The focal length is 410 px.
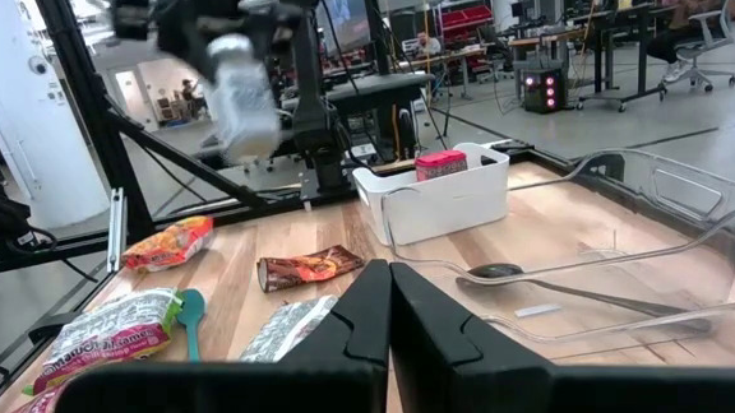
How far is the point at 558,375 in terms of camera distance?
0.115 feet

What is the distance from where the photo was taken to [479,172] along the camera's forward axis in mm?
530

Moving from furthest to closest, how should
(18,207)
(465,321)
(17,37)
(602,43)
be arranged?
(602,43), (17,37), (18,207), (465,321)

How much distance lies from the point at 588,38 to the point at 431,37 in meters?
1.562

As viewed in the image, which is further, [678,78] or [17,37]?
[678,78]

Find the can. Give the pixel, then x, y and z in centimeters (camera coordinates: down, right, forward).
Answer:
[243,98], at (-9.4, -10.9, 35.9)

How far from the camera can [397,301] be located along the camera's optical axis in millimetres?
84

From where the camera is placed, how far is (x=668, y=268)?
407 millimetres

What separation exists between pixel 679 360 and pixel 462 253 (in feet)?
0.775

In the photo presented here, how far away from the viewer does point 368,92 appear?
48.64 inches

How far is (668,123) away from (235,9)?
3990 mm

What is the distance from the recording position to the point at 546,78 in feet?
14.039

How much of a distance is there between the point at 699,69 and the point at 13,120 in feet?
21.136

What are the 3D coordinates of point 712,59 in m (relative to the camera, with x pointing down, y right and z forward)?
(-1.531, 3.584, 4.419)

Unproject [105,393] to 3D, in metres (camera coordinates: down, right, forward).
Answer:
(0.015, -0.022, 0.033)

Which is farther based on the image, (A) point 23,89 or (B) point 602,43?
(B) point 602,43

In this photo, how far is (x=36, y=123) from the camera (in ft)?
10.596

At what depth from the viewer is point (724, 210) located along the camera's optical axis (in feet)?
1.491
